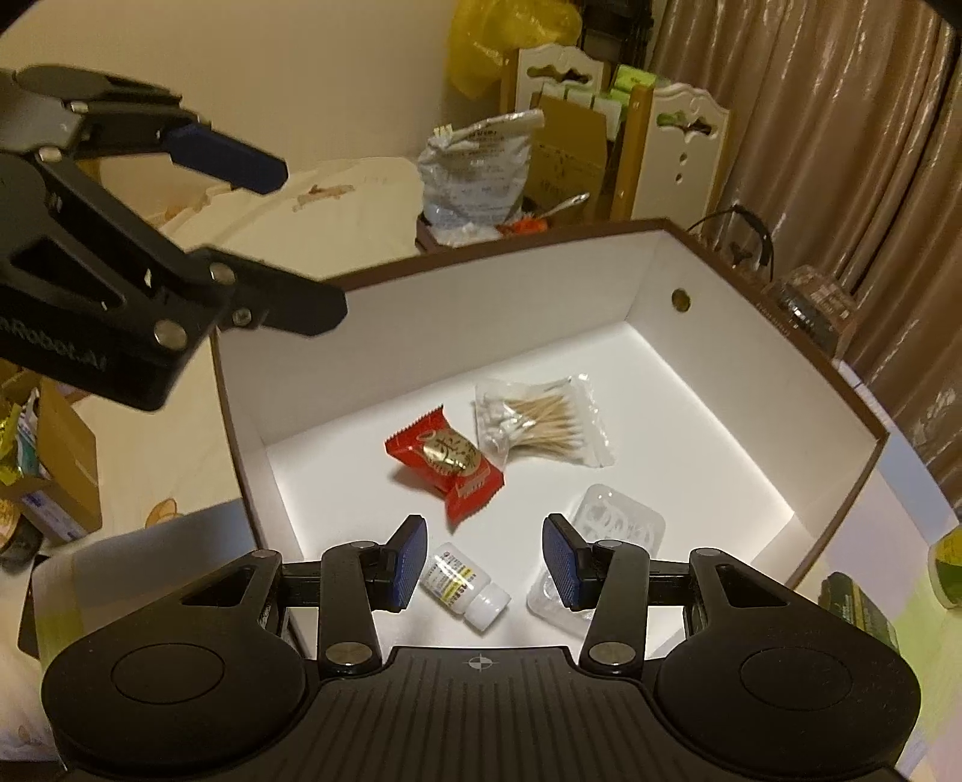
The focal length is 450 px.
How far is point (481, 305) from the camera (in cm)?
29.9
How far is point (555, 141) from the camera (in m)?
0.922
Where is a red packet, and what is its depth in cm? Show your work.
Pixel: (428, 446)
Edge pixels: (410, 425), (483, 505)
Size in the image = sqrt((483 - 410)^2 + (505 - 425)^2) = 108 px
Real size ≈ 6.7 cm
Depth = focal length * real size / size in the image = 450 * 6.7 / 108 = 27.9 cm
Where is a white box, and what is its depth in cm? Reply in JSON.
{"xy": [736, 430], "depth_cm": 33.5}
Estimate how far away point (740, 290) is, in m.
0.291
